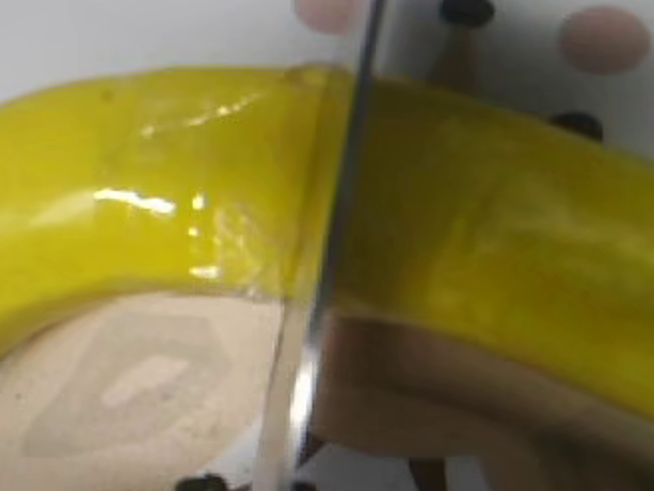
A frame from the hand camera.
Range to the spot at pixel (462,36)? 14.8 cm
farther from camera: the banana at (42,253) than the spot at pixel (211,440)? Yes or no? no
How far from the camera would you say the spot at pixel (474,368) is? 14.5 cm
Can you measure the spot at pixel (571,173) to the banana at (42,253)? 6.8 cm
